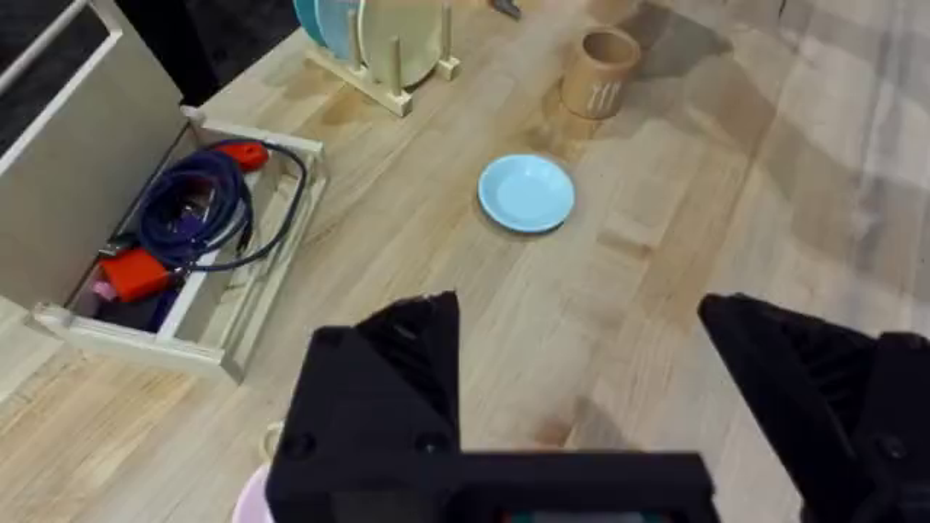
Determine whether the tan container is narrower than 80 millimetres. -> Yes.
The light-blue plate at pixel x=525, y=183 — how wide is it in reality? -> Approximately 78 millimetres.
